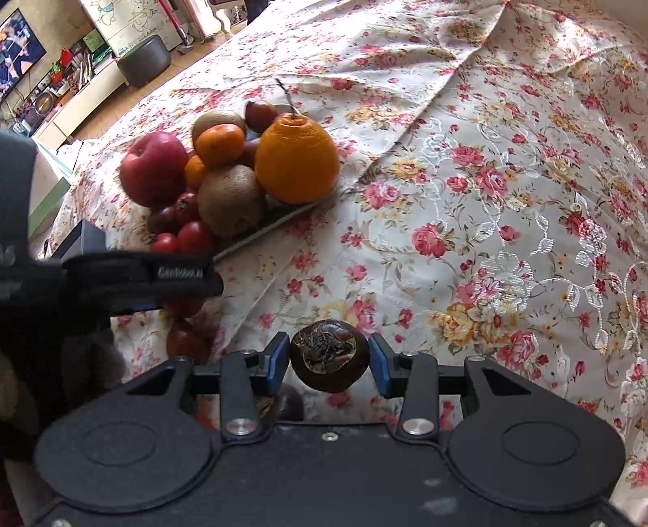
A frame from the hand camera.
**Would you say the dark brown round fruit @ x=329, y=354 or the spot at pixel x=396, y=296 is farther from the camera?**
The spot at pixel x=396, y=296.

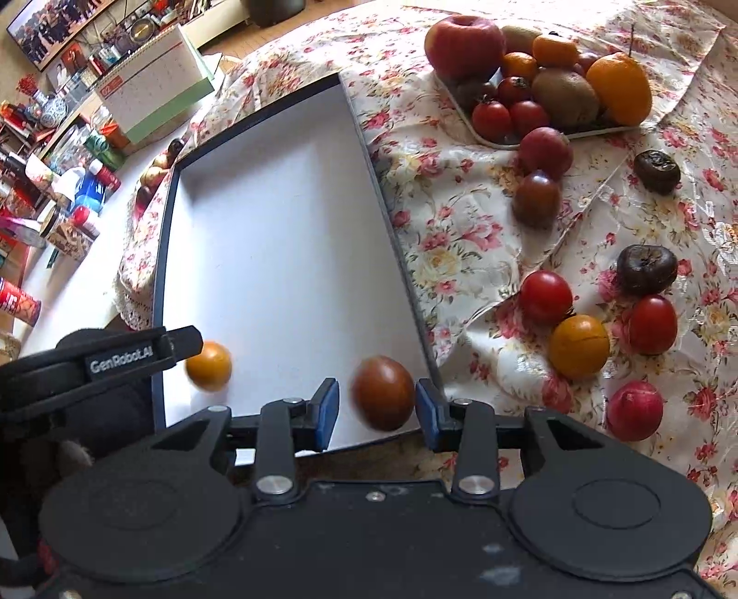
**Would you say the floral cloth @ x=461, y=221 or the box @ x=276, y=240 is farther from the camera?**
The box.

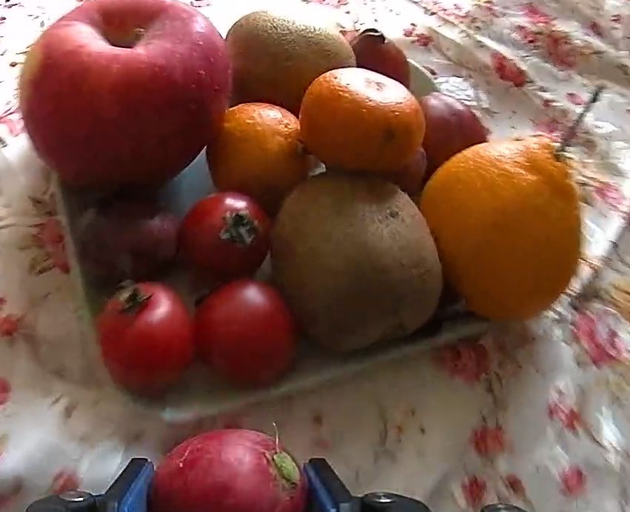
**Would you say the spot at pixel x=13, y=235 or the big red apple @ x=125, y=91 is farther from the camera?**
The spot at pixel x=13, y=235.

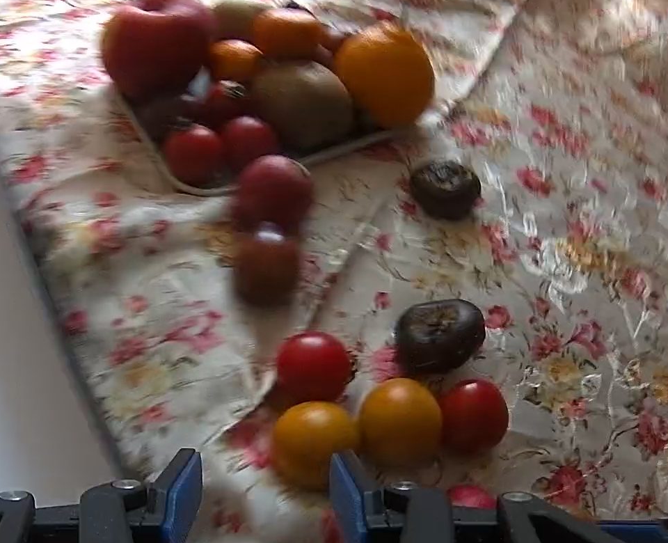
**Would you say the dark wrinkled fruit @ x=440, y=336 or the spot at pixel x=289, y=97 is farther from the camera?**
The spot at pixel x=289, y=97.

